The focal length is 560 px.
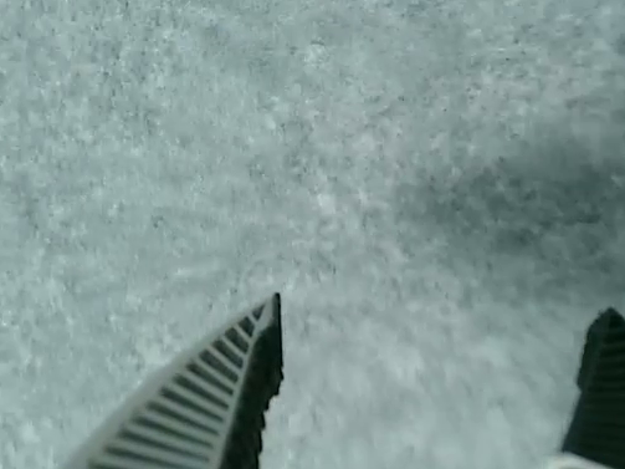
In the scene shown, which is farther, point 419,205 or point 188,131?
point 188,131

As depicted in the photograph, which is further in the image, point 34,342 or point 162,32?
point 34,342

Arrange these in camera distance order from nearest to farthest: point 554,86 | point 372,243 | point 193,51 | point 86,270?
point 554,86, point 372,243, point 193,51, point 86,270

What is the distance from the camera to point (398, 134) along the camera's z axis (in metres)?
0.165

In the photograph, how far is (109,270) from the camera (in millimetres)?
214

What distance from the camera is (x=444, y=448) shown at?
0.165 meters

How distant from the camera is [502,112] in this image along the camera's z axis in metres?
0.153

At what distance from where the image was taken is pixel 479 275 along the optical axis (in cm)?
15.8

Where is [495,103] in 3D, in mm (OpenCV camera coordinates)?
(51, -36, 153)

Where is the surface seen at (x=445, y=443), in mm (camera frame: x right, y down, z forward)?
(39, 61, 164)

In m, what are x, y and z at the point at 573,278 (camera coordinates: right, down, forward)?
(0.070, 0.012, 0.147)

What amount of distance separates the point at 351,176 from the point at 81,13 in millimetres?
123

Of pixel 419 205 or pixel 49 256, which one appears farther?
pixel 49 256

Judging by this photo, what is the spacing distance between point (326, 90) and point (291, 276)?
0.060 metres

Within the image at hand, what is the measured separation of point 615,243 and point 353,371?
0.084 m

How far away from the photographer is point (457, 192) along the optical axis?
0.159m

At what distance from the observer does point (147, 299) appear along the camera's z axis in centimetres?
20.8

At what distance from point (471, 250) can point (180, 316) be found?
0.344 feet

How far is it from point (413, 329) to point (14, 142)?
6.85 inches

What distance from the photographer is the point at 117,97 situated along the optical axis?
207 mm

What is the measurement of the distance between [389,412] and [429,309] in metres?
0.035

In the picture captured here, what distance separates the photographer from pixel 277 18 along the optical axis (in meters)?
0.179

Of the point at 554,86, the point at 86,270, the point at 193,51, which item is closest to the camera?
the point at 554,86
